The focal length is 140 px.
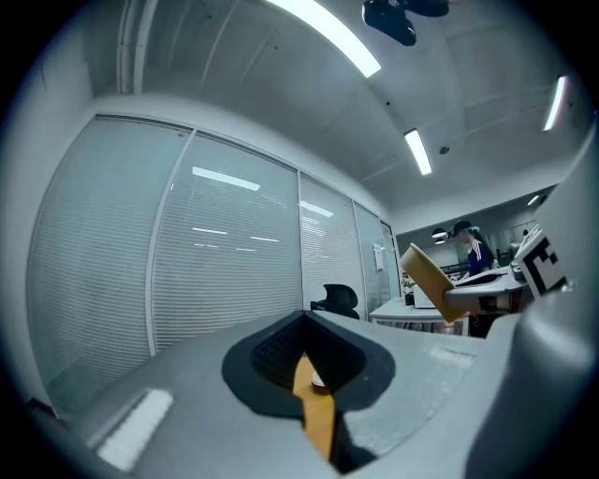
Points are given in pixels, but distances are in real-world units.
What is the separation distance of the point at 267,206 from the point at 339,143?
2037mm

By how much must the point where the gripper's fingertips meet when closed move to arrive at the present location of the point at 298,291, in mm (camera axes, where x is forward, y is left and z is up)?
(1002, 29, -354)

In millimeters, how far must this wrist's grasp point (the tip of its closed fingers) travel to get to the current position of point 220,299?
875

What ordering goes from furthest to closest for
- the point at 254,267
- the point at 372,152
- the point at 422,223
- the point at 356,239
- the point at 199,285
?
the point at 422,223 → the point at 372,152 → the point at 356,239 → the point at 254,267 → the point at 199,285

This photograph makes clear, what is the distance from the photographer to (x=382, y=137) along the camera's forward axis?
1953 millimetres

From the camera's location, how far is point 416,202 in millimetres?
2742

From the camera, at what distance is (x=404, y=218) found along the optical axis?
2946mm

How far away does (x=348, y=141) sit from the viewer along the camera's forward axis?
2.12m

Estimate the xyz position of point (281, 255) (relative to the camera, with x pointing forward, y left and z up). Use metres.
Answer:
(1.098, 0.153, -0.114)

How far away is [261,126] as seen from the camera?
1.28 meters

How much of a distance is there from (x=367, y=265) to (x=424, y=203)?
2362mm

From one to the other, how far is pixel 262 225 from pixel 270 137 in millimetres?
1044

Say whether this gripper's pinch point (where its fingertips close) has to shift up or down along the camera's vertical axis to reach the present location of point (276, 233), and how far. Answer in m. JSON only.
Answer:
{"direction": "up", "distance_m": 0.118}

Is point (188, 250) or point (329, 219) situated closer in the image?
point (188, 250)

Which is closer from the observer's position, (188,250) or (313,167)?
(188,250)

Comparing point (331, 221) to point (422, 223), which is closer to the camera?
point (331, 221)

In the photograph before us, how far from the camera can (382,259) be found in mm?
2301

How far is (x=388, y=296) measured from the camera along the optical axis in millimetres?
2222

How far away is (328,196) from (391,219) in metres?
2.47

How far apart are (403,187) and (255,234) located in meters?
3.71

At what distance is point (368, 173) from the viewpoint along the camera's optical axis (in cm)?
278.0

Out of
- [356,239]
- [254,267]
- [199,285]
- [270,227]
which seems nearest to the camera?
[199,285]

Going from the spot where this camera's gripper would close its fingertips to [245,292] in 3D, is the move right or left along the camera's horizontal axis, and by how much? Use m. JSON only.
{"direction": "left", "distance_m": 0.370}

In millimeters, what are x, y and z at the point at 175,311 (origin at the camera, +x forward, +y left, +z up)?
(587, 699, -390)

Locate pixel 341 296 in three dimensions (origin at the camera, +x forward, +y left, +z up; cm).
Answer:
(89.9, -27.2, -37.0)

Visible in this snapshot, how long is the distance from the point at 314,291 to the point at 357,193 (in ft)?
6.10

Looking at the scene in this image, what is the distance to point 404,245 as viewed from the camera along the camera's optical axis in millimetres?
4546
